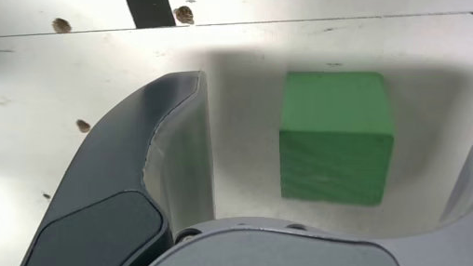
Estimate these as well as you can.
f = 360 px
1. In the picture, is moving to the green cube located at (336, 135) from the centre a move towards or away from the left edge?
away from
2. For someone facing the lens head-on, which arm, left or right, could reach the green cube located at (336, 135) without crossing their body?
left
